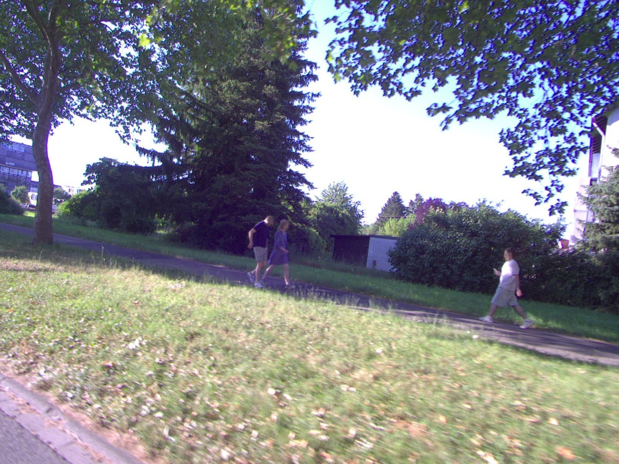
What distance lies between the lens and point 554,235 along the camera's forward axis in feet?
66.1

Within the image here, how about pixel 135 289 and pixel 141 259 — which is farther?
pixel 141 259

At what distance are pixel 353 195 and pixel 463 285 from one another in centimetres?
3490

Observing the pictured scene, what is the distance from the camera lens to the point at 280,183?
81.2 ft

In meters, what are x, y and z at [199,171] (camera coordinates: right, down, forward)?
(-7.96, -4.22, 27.32)

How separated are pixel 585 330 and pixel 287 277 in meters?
7.02

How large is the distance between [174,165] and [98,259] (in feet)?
48.6

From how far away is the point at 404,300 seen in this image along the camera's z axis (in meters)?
10.3

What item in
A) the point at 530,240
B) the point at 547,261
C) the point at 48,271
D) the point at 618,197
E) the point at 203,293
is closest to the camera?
the point at 203,293

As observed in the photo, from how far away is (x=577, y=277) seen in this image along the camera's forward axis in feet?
59.8

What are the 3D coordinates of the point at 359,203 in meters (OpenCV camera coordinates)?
(6.79, -3.75, 52.74)

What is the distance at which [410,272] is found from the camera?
774 inches

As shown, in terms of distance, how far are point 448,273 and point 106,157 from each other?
34335 millimetres

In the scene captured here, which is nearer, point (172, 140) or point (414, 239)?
point (414, 239)

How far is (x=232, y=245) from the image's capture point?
1085 inches

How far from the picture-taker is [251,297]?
7.72 meters

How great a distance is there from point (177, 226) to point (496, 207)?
77.4 feet

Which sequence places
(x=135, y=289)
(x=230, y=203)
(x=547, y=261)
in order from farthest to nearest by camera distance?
(x=230, y=203) → (x=547, y=261) → (x=135, y=289)

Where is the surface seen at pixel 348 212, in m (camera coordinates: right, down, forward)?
(5.30, -2.61, 52.47)

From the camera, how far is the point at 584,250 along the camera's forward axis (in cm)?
1873

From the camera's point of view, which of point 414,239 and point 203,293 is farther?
point 414,239

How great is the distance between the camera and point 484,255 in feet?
61.8

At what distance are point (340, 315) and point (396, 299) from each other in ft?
12.2
